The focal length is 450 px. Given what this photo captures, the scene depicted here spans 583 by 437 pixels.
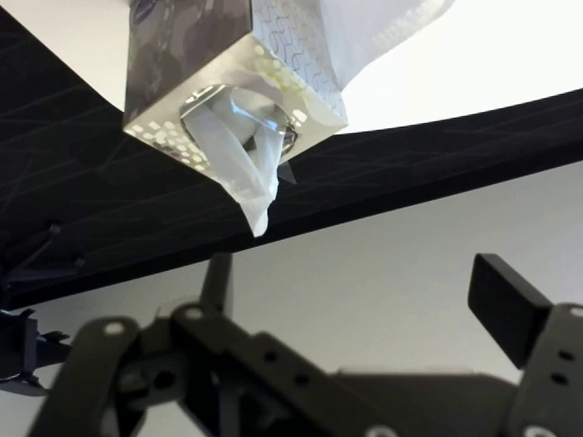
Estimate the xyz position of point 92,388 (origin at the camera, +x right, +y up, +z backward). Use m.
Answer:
(-0.039, -0.034, -0.086)

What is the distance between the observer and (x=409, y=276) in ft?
6.871

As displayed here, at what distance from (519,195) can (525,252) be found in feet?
0.929

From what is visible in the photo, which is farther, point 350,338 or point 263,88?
point 350,338

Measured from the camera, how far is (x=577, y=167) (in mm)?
2082

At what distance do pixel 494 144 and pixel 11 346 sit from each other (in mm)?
2250

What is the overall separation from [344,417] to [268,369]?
1.9 centimetres

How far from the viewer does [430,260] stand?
2097 mm

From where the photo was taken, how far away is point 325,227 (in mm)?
2318

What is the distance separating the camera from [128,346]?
0.328 ft

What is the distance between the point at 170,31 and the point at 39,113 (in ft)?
4.637

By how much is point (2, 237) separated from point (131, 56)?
2.199 m

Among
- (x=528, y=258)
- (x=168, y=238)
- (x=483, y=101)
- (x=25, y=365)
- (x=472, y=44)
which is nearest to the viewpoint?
(x=472, y=44)

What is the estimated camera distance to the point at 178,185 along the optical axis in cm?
195.3

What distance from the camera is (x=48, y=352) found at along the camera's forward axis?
1.924m

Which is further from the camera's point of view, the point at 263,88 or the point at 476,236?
the point at 476,236

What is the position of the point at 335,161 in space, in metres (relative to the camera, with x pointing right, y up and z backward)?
(0.189, 0.250, -1.951)

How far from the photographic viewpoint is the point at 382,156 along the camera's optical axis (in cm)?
198.4

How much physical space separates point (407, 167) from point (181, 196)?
1.052 m

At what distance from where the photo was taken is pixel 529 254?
1976 mm

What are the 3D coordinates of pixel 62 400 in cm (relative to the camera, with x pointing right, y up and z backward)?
(-4.3, -3.5, -8.2)

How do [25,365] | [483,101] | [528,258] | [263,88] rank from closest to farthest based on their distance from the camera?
[263,88] → [483,101] → [25,365] → [528,258]

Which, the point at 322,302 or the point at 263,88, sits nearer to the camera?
the point at 263,88
